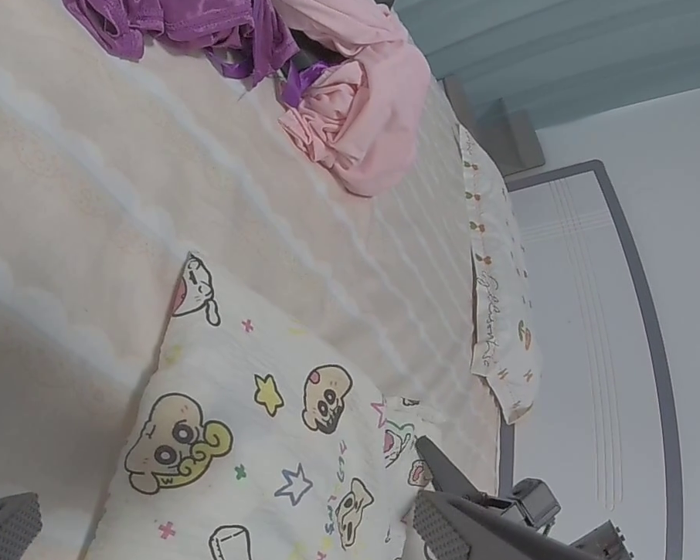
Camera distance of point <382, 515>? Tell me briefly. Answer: The camera is separated from point <382, 515> by 11.8 inches.
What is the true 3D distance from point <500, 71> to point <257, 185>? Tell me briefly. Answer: A straight line from point <500, 71> to point <257, 185> would be 63.5 inches long.
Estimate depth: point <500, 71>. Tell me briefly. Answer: Seen from the camera, point <500, 71> lies at a depth of 60.4 inches.
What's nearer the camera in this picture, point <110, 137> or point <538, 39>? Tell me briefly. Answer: Between point <110, 137> and point <538, 39>, the lens is nearest to point <110, 137>.
